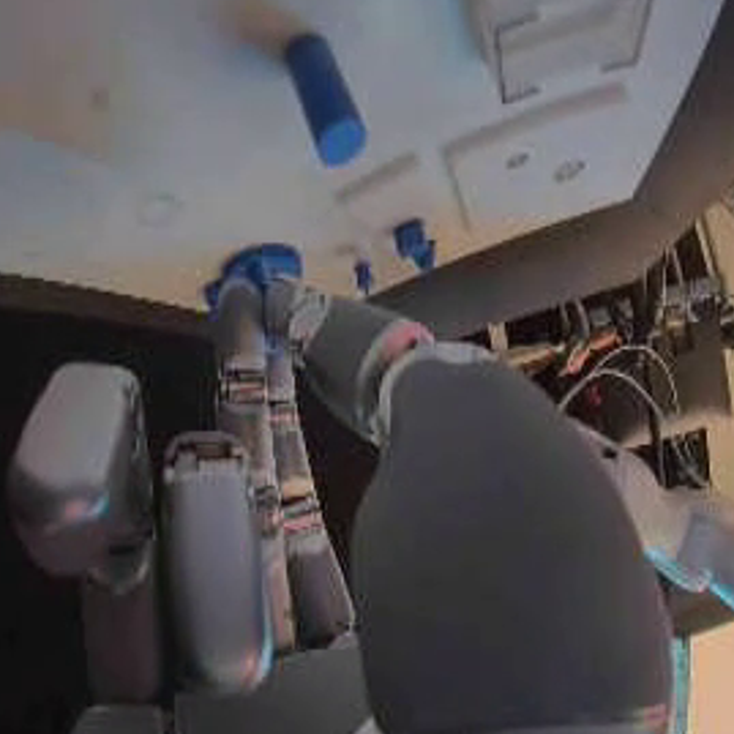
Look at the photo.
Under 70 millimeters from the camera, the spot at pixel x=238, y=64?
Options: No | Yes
No
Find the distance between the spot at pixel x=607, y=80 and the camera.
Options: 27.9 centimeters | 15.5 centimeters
15.5 centimeters
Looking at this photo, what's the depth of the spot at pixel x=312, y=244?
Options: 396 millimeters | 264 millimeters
264 millimeters
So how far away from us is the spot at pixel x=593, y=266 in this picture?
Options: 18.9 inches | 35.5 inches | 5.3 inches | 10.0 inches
18.9 inches
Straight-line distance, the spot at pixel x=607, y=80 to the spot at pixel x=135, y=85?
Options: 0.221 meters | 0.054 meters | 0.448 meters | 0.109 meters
0.221 meters
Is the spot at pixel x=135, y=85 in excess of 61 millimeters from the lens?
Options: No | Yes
Yes
